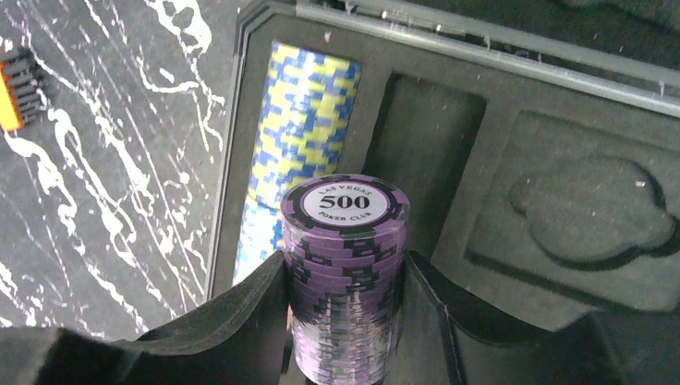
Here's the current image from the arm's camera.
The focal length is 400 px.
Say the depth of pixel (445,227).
approximately 17.0 centimeters
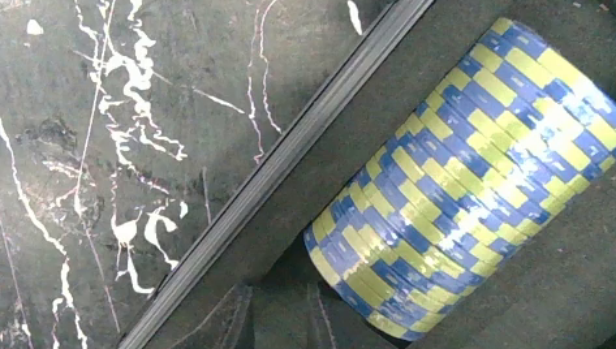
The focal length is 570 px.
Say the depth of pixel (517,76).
approximately 12.1 centimeters
